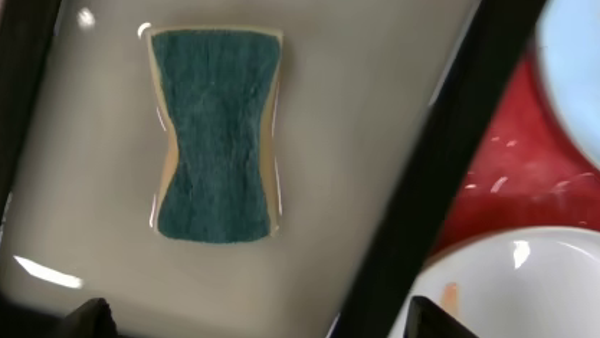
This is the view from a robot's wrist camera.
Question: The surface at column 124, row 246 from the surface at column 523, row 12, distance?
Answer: 202 millimeters

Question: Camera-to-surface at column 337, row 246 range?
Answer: 237 millimeters

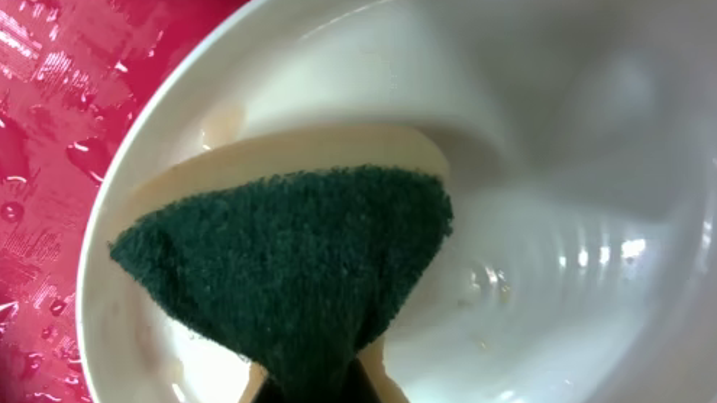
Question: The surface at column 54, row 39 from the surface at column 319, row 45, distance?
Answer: 56 millimeters

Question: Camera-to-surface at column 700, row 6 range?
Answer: 110 millimeters

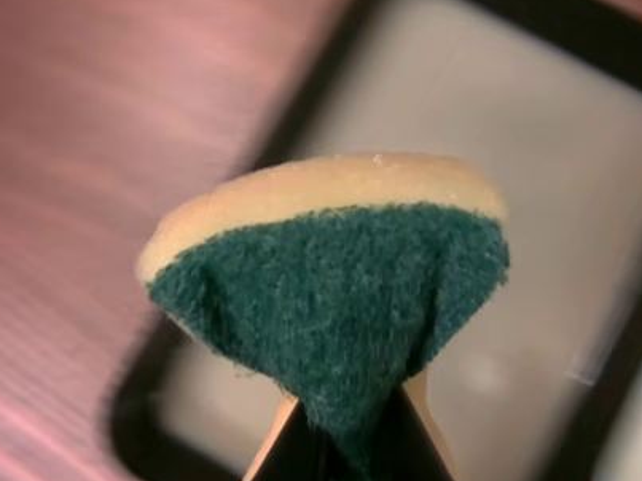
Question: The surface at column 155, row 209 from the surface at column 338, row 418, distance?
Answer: 205 millimeters

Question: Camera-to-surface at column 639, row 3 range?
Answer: 250 millimeters

